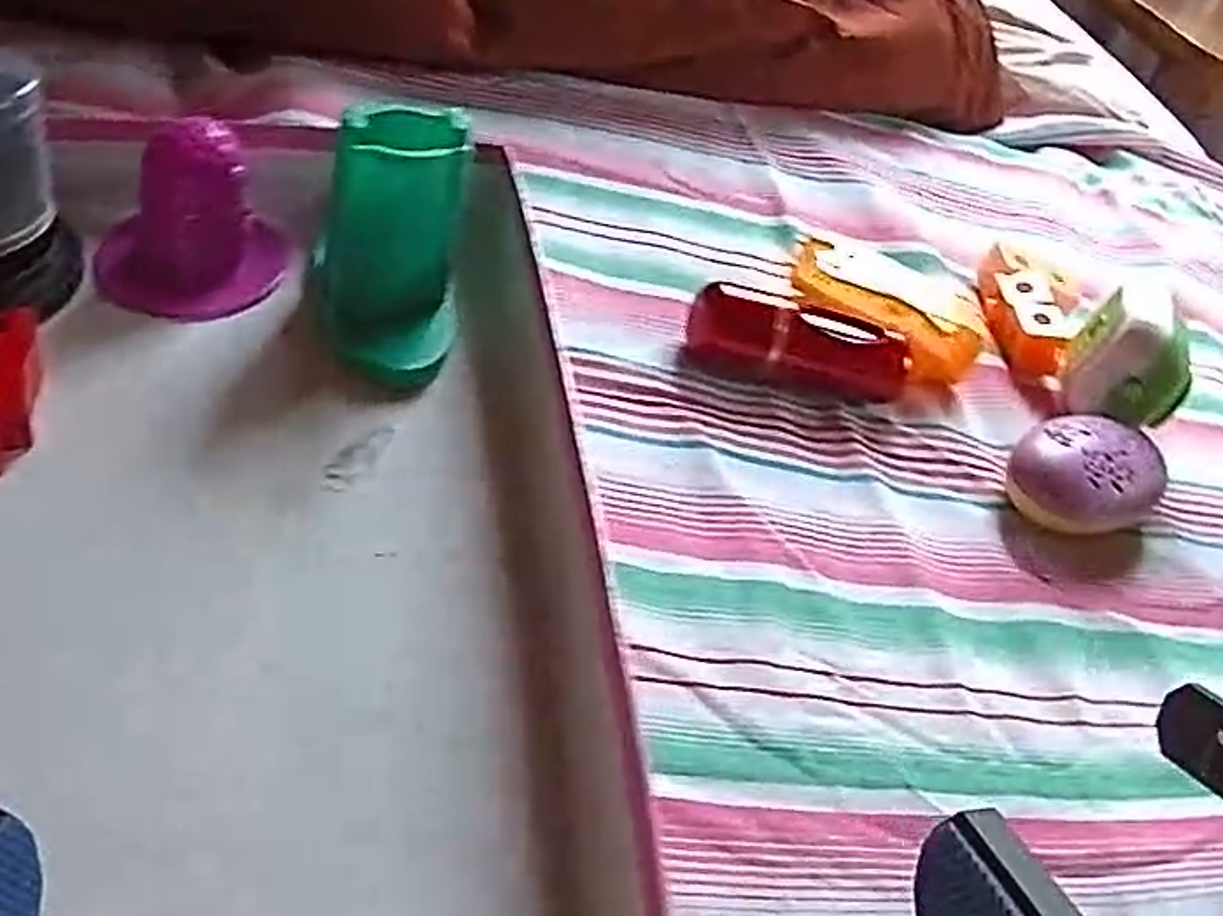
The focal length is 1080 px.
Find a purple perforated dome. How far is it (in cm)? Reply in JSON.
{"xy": [197, 225], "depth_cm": 28.2}
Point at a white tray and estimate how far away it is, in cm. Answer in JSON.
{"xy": [591, 610], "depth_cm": 21.3}
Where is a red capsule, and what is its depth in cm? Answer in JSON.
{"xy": [792, 338], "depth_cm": 30.9}
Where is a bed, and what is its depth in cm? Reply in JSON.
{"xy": [924, 680], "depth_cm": 25.2}
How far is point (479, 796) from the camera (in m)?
0.205
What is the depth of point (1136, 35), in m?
0.846
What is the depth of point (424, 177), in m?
0.264
